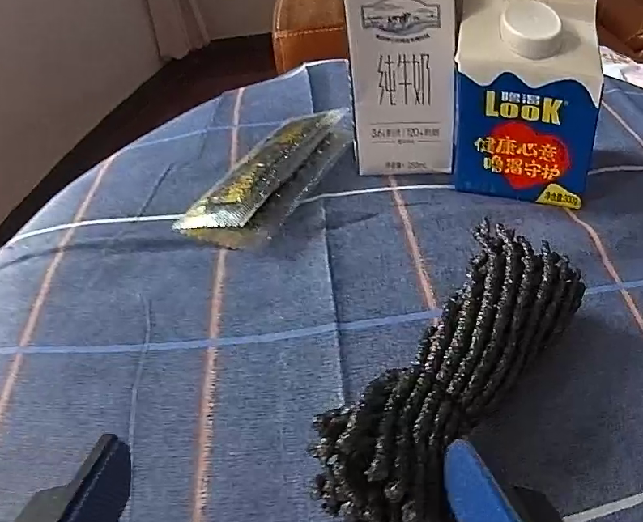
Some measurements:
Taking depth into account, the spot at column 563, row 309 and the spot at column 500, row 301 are 2.8cm apart.
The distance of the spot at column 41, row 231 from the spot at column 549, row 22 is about 29.0cm.
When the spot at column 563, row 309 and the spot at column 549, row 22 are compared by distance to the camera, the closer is the spot at column 563, row 309.
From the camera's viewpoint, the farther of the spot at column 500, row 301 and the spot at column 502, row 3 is the spot at column 502, row 3.
